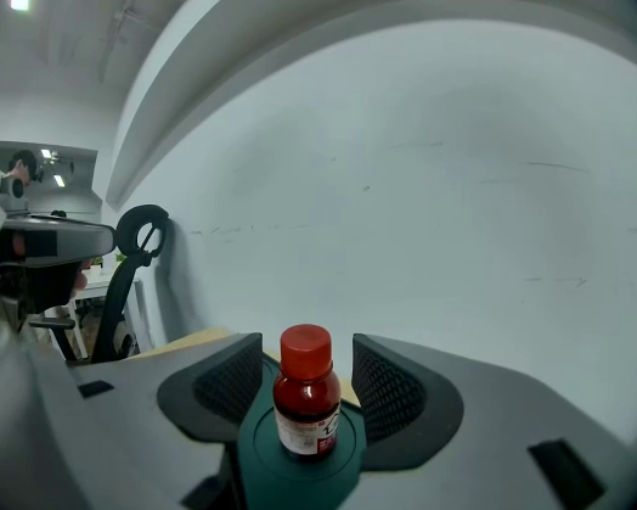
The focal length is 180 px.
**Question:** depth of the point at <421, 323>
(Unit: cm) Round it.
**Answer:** 22

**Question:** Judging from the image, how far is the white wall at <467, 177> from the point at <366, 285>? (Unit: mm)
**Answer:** 188

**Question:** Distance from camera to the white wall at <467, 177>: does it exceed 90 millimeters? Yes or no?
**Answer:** Yes

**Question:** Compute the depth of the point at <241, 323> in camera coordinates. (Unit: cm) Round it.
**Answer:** 38

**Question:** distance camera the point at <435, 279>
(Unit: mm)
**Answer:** 205

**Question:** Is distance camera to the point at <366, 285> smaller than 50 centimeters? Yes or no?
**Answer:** Yes

